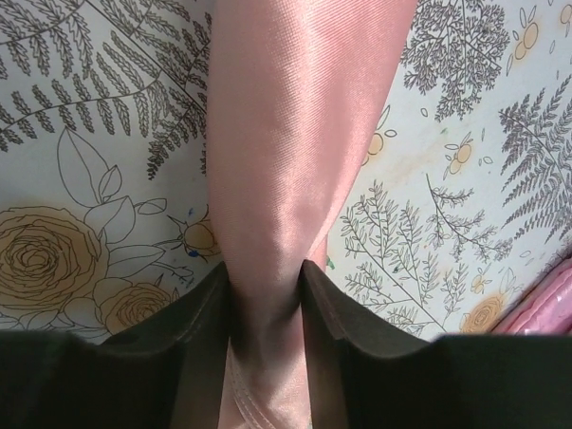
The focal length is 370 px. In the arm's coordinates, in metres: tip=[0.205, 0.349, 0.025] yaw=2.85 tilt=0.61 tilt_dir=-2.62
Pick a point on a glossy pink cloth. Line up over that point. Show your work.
Glossy pink cloth: at (544, 312)
Going straight down, the gripper lands at: (266, 270)
Offset right in the picture ~ 0.233 m
Offset up in the picture ~ -0.101 m
Picture right, in the arm's axes = (cos(yaw), sin(yaw)) = (cos(2.85), sin(2.85)) = (-0.958, 0.287)
Picture up, in the arm's axes = (-sin(yaw), cos(yaw)) = (-0.287, -0.958)
Move = offset right * picture right + offset up * picture up = 0.233 * (-0.958, 0.287) + (-0.101) * (-0.287, -0.958) = (-0.194, 0.164) m
Goal = tip + move = (0.205, 0.349) + (-0.194, 0.164) = (0.011, 0.513) m
Distance to move = sqrt((-0.194)**2 + 0.164**2) = 0.254 m
Lined up to begin with (within 0.02 m)? 0.254 >= 0.02, so no
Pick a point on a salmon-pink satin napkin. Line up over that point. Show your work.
Salmon-pink satin napkin: at (304, 61)
Going straight down, the gripper lands at: (266, 270)
Offset right in the picture ~ 0.006 m
Offset up in the picture ~ 0.078 m
Picture right, in the arm's axes = (cos(yaw), sin(yaw)) = (cos(2.85), sin(2.85)) = (-0.958, 0.287)
Picture up, in the arm's axes = (-sin(yaw), cos(yaw)) = (-0.287, -0.958)
Move = offset right * picture right + offset up * picture up = 0.006 * (-0.958, 0.287) + 0.078 * (-0.287, -0.958) = (-0.028, -0.073) m
Goal = tip + move = (0.205, 0.349) + (-0.028, -0.073) = (0.177, 0.276) m
Distance to move = sqrt((-0.028)**2 + (-0.073)**2) = 0.078 m
Lined up to begin with (within 0.02 m)? 0.078 >= 0.02, so no
